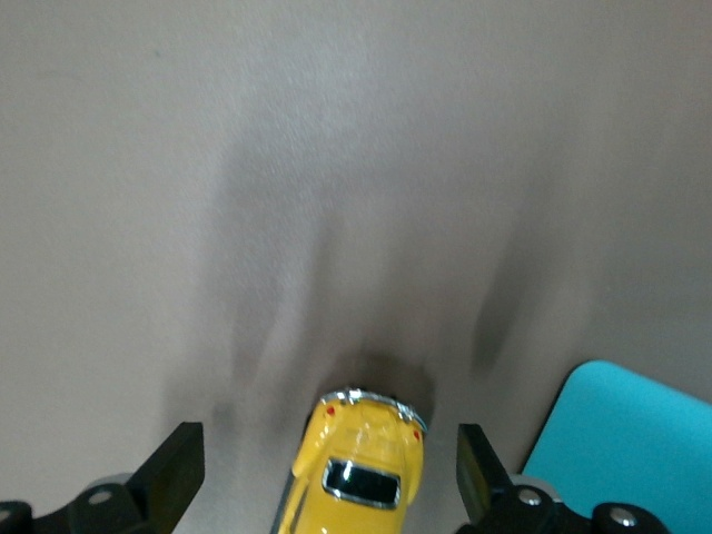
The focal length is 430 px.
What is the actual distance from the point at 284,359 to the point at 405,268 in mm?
59

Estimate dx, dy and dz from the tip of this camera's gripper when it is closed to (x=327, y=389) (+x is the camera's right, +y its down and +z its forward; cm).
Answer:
(-0.2, -1.6, 0.5)

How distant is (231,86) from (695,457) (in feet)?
0.736

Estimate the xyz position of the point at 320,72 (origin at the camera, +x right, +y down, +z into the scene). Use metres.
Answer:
(-0.014, -0.072, 0.155)

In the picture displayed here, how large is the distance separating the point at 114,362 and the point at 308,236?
3.54 inches

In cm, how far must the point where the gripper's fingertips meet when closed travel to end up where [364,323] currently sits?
4.4

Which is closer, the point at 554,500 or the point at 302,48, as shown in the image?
the point at 554,500

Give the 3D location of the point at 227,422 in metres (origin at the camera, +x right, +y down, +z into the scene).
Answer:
(-0.052, 0.059, 0.170)

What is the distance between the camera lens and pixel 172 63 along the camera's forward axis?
15.3 centimetres

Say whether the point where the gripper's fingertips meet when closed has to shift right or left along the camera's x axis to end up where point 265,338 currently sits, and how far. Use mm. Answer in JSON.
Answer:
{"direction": "left", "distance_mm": 26}

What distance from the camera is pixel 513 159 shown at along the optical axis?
0.527ft

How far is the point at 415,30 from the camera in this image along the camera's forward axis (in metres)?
0.154

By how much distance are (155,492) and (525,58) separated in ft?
0.607

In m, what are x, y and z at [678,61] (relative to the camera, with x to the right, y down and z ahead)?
(0.118, -0.078, 0.158)

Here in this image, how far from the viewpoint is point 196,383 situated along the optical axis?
0.168 meters

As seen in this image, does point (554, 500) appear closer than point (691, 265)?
Yes

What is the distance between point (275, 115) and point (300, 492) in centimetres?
13.3

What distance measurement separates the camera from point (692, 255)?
167 mm

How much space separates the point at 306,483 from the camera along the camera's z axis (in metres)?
0.146

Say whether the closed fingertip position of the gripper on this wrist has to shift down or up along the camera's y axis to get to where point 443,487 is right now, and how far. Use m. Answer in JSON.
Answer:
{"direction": "down", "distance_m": 0.026}

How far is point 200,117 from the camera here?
156 millimetres

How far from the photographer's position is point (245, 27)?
0.501 feet

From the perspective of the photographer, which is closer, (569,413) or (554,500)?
(554,500)

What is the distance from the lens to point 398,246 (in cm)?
16.3

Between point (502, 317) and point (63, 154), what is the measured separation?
17.5 centimetres
